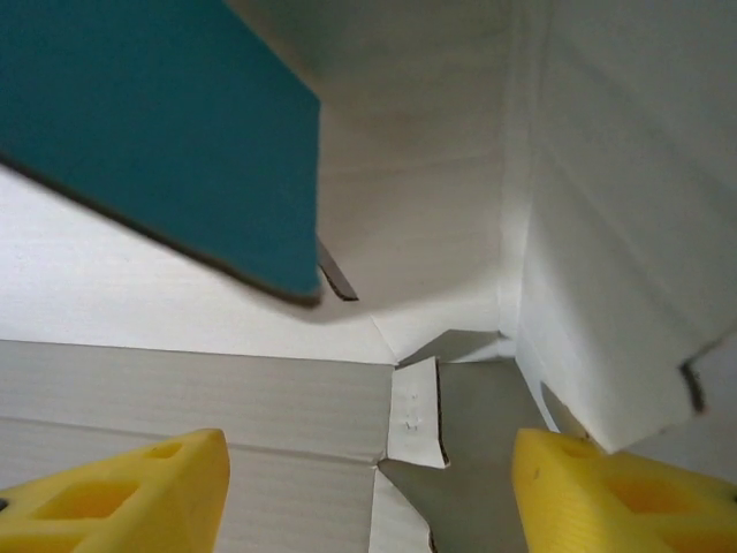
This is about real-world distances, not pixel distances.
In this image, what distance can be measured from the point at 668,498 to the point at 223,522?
11.2 centimetres

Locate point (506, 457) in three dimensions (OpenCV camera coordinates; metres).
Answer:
(0.035, 0.045, 0.116)

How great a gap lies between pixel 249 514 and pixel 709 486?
0.362ft

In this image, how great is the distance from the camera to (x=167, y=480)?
0.07 m

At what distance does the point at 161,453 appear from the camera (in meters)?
0.08

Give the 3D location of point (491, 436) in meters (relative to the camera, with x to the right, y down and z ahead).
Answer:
(0.032, 0.040, 0.118)

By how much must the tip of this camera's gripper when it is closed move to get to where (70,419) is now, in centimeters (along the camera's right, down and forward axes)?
(-10.3, 1.2, 6.1)

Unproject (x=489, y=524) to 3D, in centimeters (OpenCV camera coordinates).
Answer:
(3.0, 6.1, 11.2)

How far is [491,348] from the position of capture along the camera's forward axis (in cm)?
12.8

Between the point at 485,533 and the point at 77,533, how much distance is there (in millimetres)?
91

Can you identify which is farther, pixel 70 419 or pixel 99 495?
pixel 70 419

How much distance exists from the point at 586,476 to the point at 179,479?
64 millimetres

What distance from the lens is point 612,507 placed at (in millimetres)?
62

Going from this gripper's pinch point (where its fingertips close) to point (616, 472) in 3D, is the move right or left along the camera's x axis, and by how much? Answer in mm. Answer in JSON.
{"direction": "right", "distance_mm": 39}

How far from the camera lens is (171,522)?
2.67 inches

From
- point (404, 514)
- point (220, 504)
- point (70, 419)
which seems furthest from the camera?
point (70, 419)

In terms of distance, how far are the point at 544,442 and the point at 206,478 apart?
62 millimetres

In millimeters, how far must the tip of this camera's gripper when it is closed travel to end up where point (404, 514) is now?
37

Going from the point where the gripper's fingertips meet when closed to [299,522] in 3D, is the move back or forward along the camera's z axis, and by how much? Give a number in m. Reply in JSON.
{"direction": "forward", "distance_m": 0.031}

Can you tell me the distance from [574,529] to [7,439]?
18.3cm

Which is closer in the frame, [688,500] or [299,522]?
[688,500]

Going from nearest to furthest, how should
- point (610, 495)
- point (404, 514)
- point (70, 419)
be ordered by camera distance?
point (610, 495) → point (404, 514) → point (70, 419)

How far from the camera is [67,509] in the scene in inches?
2.61

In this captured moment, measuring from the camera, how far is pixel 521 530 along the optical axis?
11.0 cm

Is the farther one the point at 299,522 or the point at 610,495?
the point at 299,522

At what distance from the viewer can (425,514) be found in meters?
0.12

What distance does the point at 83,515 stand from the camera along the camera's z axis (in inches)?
2.74
